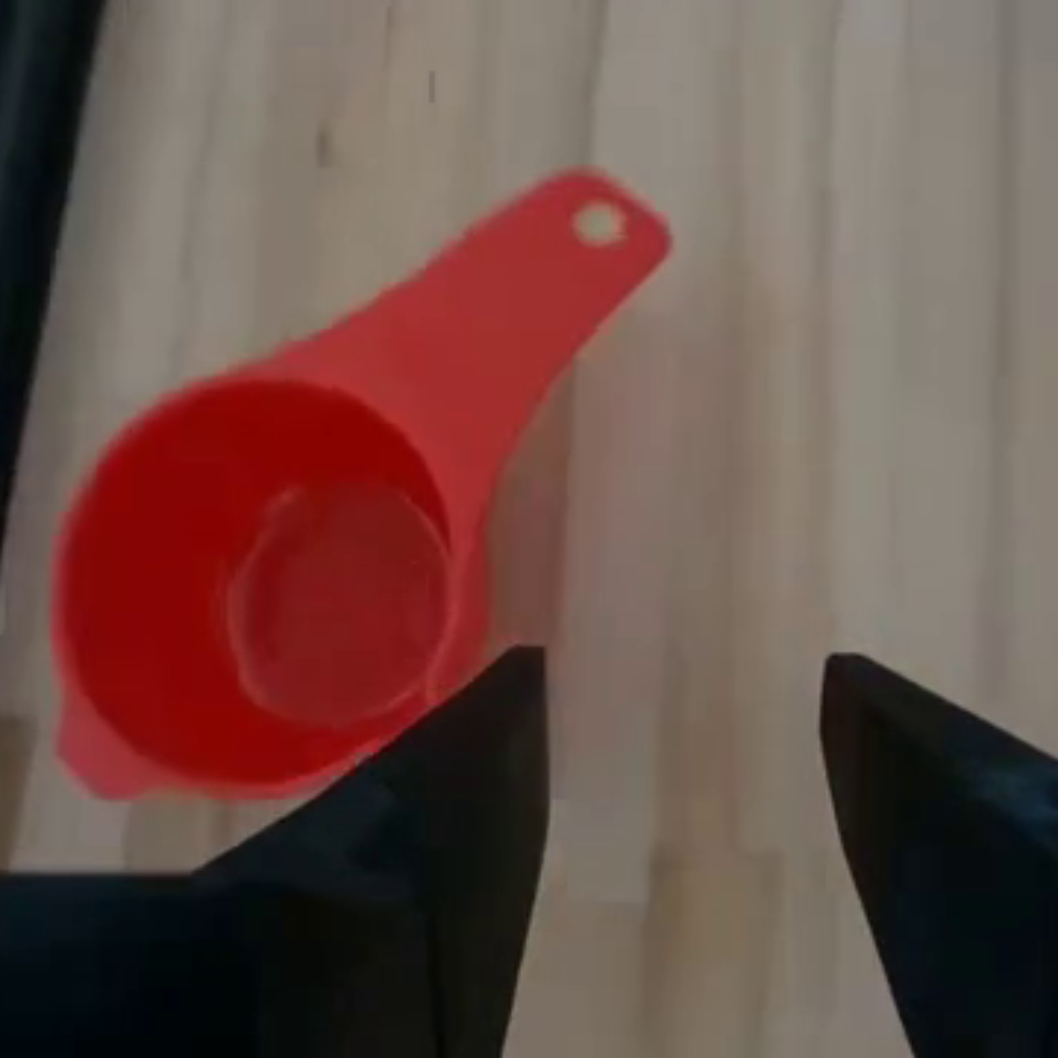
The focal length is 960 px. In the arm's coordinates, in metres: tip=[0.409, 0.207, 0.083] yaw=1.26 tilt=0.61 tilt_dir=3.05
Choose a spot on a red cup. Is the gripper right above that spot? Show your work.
Red cup: pixel (277, 574)
Where the gripper would land: (738, 734)
Offset right in the image ≈ -0.093 m
Offset up in the image ≈ 0.033 m
Image right, in the arm's axes = (cos(yaw), sin(yaw)) = (cos(1.26), sin(1.26)) = (0.306, 0.952)
Image up, in the arm's axes = (-sin(yaw), cos(yaw)) = (-0.952, 0.306)
Move = offset right · image right + offset up · image up = -0.093 · (0.306, 0.952) + 0.033 · (-0.952, 0.306) = (-0.060, -0.078) m
New position = tip + move = (0.409, 0.207) + (-0.060, -0.078) = (0.349, 0.129) m
Distance to move = √((-0.060)² + (-0.078)²) = 0.098 m
Lined up (within 0.02 m)? 0.098 ≥ 0.02, so no
